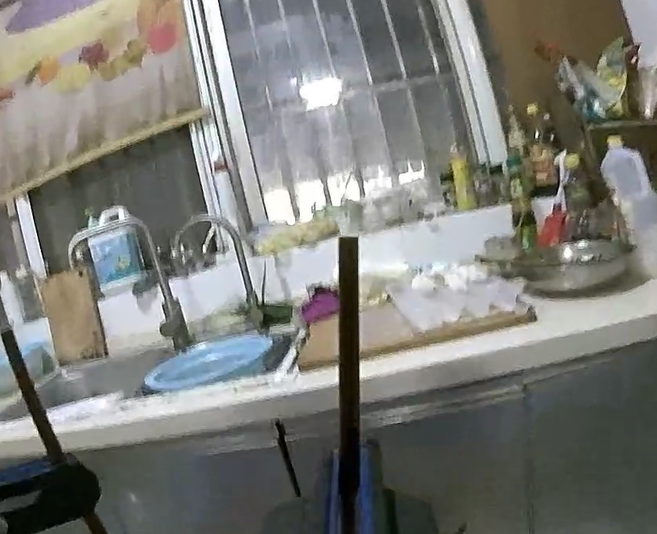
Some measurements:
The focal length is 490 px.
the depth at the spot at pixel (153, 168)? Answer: Depth: 133.8 cm.
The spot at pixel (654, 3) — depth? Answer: 89.1 cm, roughly.
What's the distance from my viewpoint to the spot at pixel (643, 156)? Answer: 92.5 cm.
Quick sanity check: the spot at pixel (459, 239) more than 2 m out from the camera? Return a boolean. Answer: false
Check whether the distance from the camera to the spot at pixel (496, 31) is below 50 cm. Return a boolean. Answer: false
